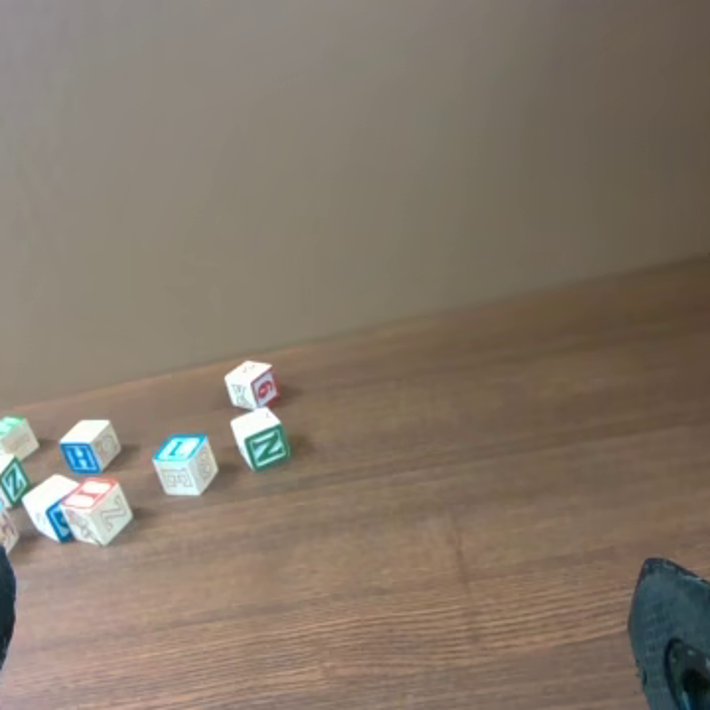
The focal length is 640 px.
Say someone nudges the pale wooden cube near x=95, y=505 straight away from the middle of the picture. Would it slide left or right? Answer: left
Which side of the photo is the airplane cube near x=186, y=466 on, left or right? Answer: left
Which half of the photo should I crop off to remove the pale wooden cube near x=95, y=505, left or right? Answer: left
